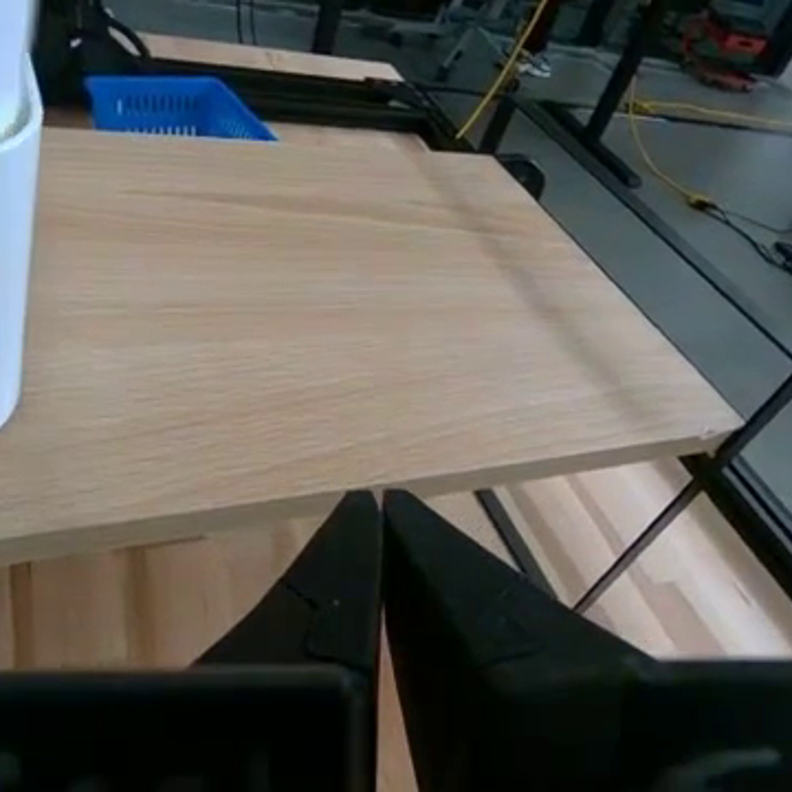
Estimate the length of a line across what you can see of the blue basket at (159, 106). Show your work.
Actual span ≈ 12.1 cm
Edge pixels: (92, 101), (248, 109)
Apparent span = √((248 - 92)² + (109 - 101)²) = 156 px
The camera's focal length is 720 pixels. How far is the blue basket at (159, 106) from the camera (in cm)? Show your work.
Depth = focal length · actual span / apparent span = 720 · 12.1 / 156 = 55.8 cm
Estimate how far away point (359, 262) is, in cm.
28.1
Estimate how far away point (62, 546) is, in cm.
16.8
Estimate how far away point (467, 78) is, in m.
3.524
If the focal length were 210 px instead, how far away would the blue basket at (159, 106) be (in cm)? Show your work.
Depth = focal length · actual span / apparent span = 210 · 12.1 / 156 = 16.3 cm
